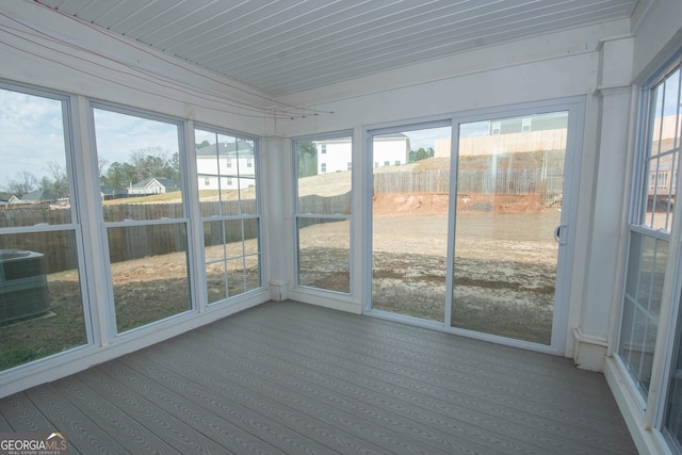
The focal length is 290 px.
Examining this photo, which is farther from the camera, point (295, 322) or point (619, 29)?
point (295, 322)

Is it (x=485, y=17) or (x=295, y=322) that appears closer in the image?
(x=485, y=17)

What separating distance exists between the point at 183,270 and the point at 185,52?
2.21 metres

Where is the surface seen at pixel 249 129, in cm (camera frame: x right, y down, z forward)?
(-117, -126, 379)

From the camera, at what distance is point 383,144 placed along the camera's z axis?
349cm

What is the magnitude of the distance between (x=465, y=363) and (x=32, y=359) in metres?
3.50

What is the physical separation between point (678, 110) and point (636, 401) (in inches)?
69.7

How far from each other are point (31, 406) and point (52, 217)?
53.3 inches

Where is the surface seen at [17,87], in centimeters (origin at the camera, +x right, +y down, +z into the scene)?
(-232, -100, 211)

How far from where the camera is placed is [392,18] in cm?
232

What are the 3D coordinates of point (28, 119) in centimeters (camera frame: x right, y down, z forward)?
(-233, -80, 220)

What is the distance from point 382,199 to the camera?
11.6 feet

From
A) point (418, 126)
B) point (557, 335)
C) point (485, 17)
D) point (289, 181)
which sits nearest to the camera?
point (485, 17)

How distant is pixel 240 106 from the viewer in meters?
3.66

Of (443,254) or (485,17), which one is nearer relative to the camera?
(485,17)

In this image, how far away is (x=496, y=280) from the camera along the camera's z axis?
9.88ft

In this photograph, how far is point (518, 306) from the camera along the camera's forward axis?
9.71ft

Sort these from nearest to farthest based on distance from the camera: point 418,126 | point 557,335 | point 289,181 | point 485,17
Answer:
1. point 485,17
2. point 557,335
3. point 418,126
4. point 289,181

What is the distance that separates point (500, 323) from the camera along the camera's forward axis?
3027 mm

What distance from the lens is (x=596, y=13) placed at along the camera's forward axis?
2236mm

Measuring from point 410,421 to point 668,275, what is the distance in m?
1.68

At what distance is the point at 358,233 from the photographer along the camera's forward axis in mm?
3633

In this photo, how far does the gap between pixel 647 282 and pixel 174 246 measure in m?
4.02
